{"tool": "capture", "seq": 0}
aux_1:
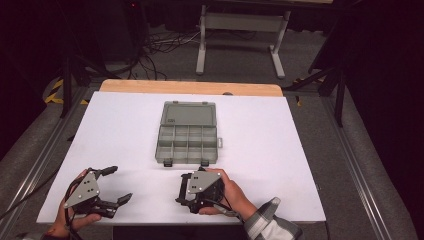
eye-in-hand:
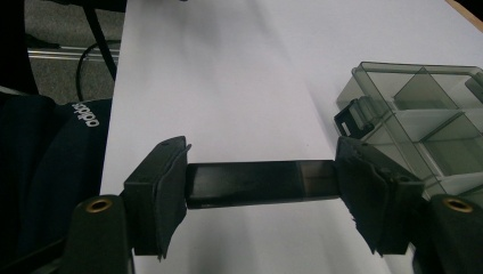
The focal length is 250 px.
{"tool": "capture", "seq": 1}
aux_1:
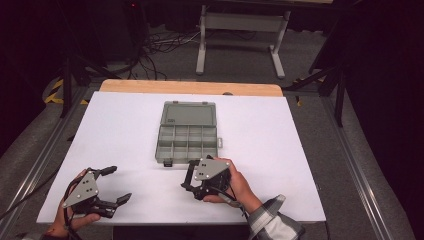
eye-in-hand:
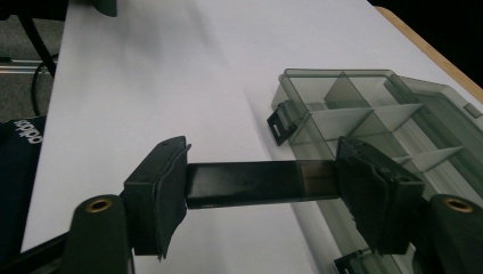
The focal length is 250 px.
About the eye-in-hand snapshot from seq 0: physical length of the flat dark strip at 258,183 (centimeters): 5.2
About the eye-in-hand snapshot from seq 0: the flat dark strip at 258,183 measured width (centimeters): 1.4
